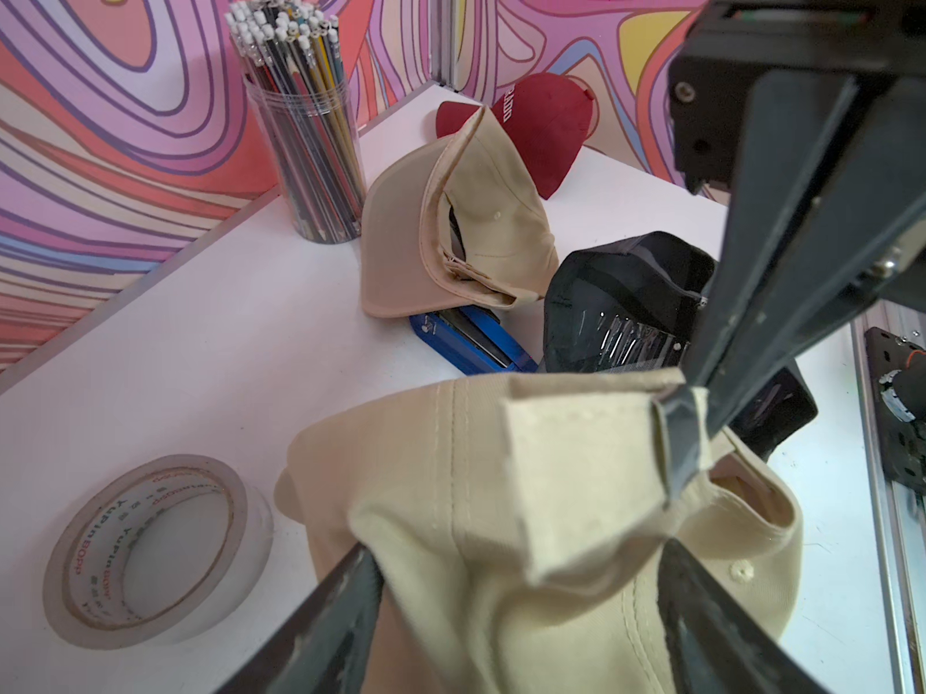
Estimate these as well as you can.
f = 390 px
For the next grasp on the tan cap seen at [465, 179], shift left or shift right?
left

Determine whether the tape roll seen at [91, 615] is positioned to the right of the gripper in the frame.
no

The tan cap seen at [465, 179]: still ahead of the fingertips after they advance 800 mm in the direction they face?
no

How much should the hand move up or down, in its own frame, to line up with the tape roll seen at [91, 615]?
down by 13.4 cm

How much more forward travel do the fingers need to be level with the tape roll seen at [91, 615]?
6.5 cm

